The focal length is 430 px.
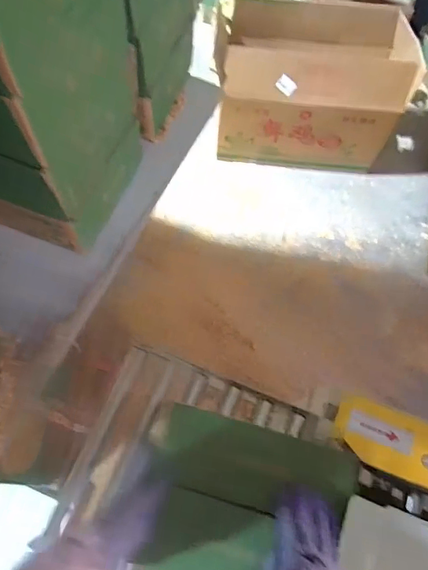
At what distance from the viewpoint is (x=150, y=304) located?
4.525 feet

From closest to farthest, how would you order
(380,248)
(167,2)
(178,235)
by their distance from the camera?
(167,2), (178,235), (380,248)

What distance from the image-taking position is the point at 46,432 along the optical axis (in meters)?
0.953

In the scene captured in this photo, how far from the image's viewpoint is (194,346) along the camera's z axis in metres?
1.348

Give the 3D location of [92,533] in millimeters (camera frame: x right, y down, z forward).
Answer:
(-122, 250, 422)

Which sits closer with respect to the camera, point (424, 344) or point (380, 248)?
point (424, 344)

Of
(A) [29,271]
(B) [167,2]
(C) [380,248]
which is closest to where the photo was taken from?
(B) [167,2]

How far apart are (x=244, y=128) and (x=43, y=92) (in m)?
1.177

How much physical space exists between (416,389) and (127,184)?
3.699 feet

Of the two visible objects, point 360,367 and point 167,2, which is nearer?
point 167,2

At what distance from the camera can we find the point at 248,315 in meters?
1.359

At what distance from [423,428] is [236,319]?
802mm

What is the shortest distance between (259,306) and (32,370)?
3.012ft

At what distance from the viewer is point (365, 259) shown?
1570 mm

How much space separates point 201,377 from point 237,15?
4.628ft

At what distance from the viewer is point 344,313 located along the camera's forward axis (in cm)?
140.8

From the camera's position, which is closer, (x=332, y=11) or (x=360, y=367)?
(x=360, y=367)

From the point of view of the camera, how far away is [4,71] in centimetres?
32.8

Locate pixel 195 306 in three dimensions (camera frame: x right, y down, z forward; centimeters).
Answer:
(-5.9, 7.0, 135.1)

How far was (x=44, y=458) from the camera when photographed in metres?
0.947

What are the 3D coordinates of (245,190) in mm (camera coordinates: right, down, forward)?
(126, -375, 1691)

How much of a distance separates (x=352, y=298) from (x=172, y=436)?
3.295 feet

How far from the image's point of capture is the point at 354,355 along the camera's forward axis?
138.0 cm
